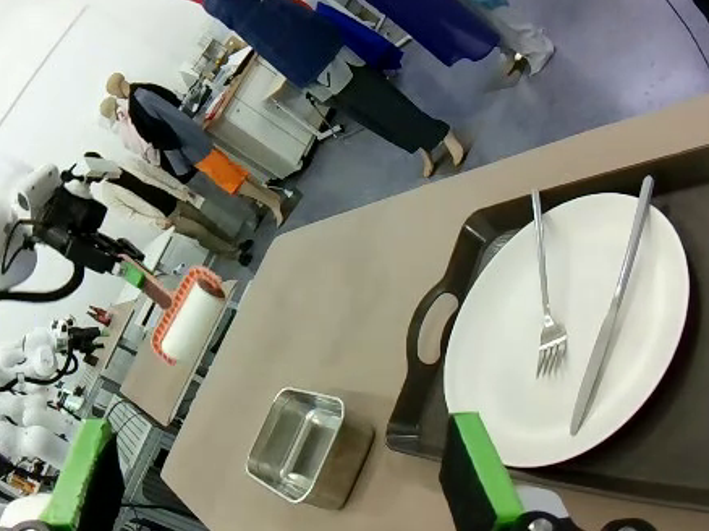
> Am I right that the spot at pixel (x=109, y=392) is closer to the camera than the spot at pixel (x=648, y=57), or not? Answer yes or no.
No.
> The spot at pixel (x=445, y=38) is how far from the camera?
242 cm or so.
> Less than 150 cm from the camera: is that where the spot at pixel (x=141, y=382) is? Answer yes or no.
No.
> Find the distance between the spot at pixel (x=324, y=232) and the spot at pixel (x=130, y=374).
My estimate is 209 cm.
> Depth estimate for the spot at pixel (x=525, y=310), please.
54 cm.
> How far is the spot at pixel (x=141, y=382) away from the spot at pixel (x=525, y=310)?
Best guess: 234 cm.
